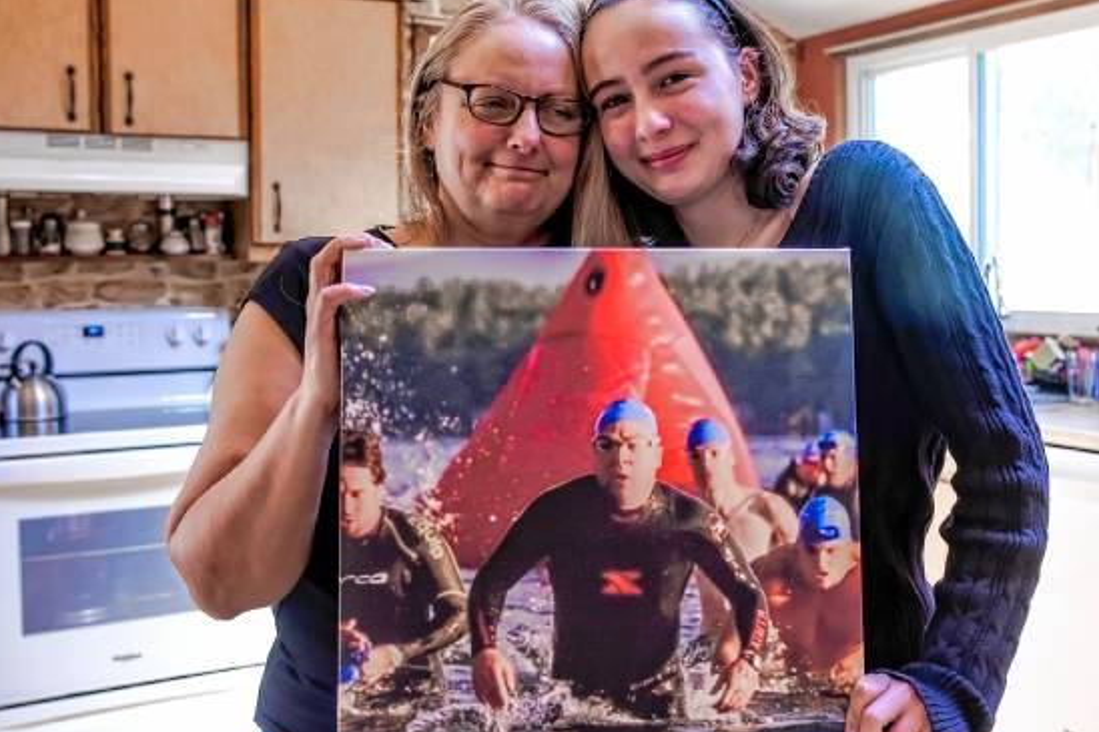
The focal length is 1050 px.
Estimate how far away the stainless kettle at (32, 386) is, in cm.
313.9
